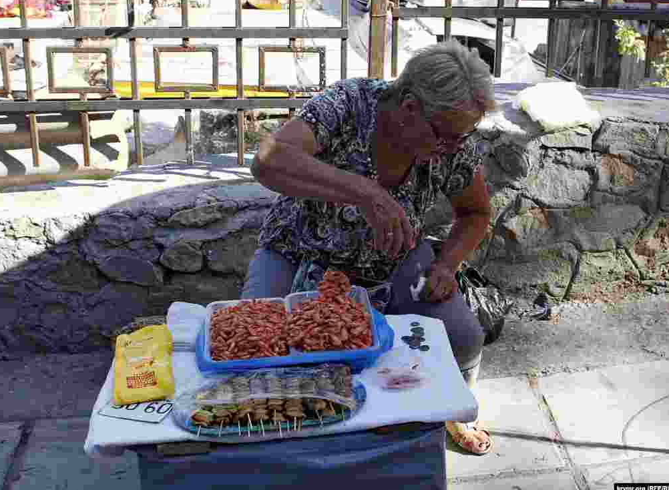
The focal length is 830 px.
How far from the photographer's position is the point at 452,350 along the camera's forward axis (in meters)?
2.46

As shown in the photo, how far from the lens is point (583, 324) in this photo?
363cm

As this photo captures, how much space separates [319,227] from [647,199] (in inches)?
69.9

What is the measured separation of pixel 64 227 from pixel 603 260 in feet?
7.63

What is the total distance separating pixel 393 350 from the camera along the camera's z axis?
229 cm

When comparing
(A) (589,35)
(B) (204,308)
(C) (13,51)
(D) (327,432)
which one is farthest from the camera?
(A) (589,35)

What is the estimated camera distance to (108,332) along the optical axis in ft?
11.3

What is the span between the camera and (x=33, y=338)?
11.2 feet

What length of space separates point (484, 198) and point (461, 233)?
15 centimetres

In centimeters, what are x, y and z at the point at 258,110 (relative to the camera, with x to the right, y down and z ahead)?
(-34, -60, 372)

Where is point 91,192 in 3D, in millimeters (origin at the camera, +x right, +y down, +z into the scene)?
(-1014, -218, 3451)

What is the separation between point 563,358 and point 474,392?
55 cm

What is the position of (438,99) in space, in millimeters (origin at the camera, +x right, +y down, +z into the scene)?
(287, -400, 2273)

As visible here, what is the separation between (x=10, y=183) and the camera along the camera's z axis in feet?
11.4

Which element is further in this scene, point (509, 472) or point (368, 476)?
point (509, 472)

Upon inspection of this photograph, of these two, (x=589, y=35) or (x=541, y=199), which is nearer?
(x=541, y=199)

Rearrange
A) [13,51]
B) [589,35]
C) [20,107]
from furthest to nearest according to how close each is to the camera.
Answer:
[589,35]
[13,51]
[20,107]

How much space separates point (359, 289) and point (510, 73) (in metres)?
7.60

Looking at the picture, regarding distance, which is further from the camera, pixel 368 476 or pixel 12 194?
pixel 12 194

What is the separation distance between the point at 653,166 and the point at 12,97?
9.04 ft

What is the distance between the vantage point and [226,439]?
74.5 inches

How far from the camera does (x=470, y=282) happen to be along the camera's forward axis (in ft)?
10.9

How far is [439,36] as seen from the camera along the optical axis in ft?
12.6
